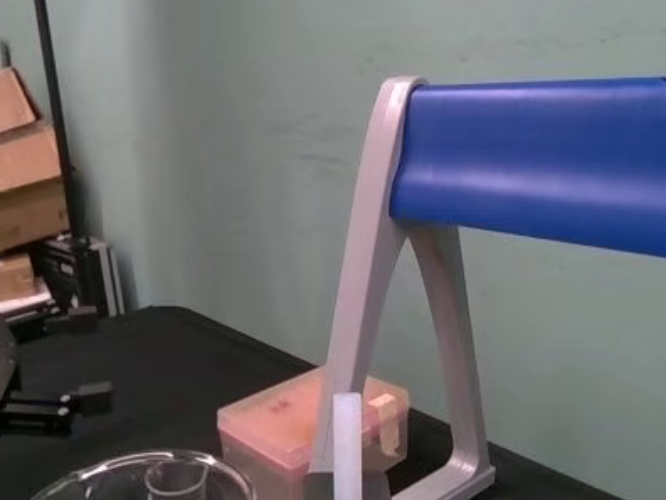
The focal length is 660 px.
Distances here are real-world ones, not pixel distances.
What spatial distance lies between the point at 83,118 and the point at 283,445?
1.540 m

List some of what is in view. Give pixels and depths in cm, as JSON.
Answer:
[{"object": "rod", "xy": [347, 489], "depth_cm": 15.5}]

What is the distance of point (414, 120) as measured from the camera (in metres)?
0.340

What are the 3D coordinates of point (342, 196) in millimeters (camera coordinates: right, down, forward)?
(13, -81, 1004)

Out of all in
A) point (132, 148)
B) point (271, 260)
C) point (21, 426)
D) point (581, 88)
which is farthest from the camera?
point (132, 148)

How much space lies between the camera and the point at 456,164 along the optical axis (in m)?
0.321

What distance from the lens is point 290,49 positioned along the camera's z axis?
1023mm

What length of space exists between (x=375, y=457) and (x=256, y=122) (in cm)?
77.7

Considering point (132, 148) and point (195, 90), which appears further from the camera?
point (132, 148)

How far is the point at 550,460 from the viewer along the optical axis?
2.668 ft

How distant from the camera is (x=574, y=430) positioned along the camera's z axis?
2.554 ft

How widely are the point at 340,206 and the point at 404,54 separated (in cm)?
25.7

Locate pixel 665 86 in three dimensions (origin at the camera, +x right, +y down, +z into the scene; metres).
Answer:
(0.126, -0.062, 0.256)

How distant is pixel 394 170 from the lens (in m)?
0.343

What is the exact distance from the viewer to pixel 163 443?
1.737 feet

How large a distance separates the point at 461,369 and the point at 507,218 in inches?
5.97

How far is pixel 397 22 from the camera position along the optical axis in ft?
2.785

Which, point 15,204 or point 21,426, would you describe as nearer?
point 21,426
